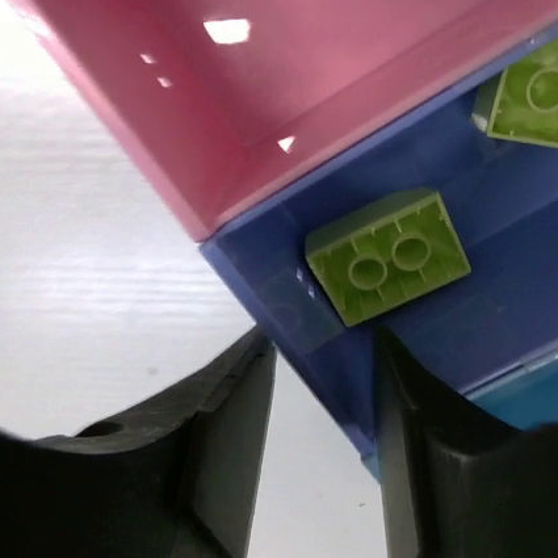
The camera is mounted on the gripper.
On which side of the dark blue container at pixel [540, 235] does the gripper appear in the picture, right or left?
left

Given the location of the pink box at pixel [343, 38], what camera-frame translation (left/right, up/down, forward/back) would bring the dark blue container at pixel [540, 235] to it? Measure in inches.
2.7 left / 2.4 up / 0.6 back

